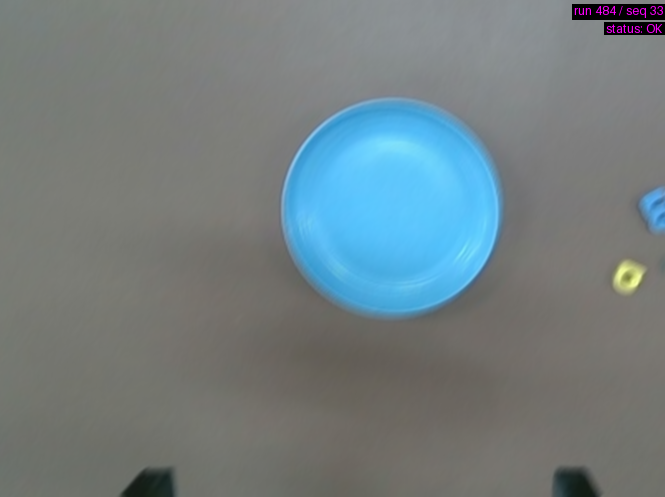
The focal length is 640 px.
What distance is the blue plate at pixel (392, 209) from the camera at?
About 60.0 centimetres.
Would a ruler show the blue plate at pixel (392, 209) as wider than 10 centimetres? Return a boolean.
True
